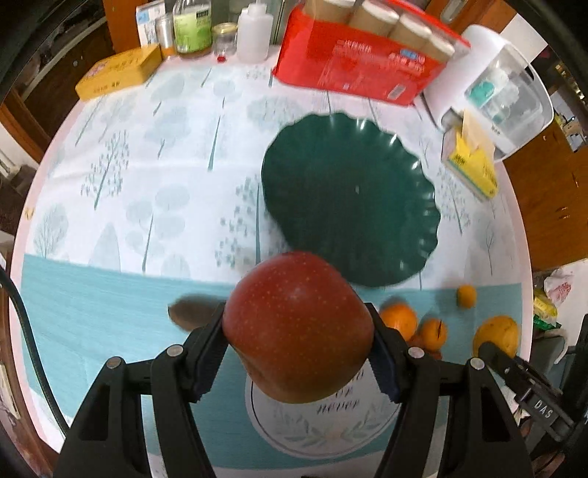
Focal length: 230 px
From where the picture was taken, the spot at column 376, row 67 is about 0.253 meters away.
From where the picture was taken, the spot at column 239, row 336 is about 0.074 meters away.
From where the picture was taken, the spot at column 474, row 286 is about 0.282 meters away.
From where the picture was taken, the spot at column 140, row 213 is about 0.217 meters away.
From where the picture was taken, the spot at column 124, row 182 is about 0.221 meters away.
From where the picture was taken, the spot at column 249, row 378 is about 0.199 meters away.
